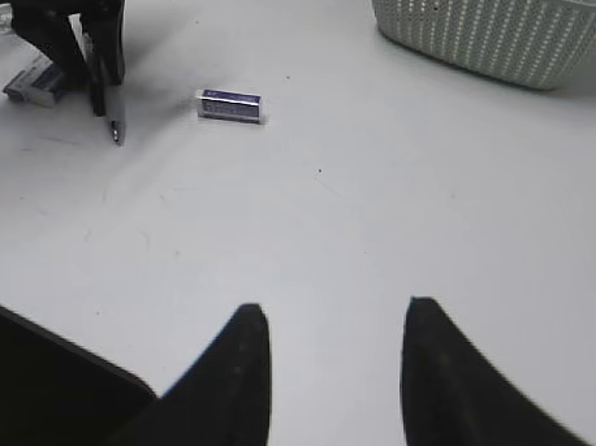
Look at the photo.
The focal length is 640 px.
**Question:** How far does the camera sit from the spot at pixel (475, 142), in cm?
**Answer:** 46.0 centimetres

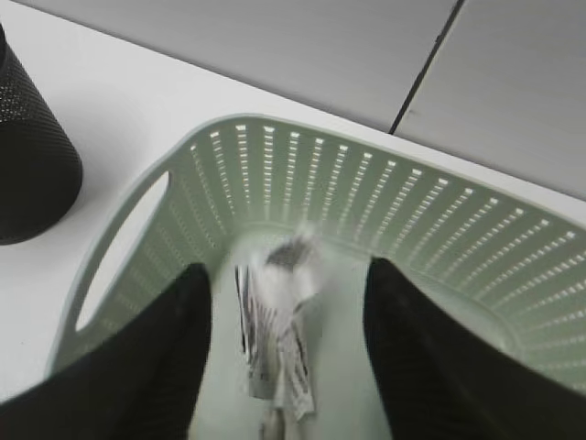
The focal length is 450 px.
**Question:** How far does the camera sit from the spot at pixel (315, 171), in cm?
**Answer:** 20.5 centimetres

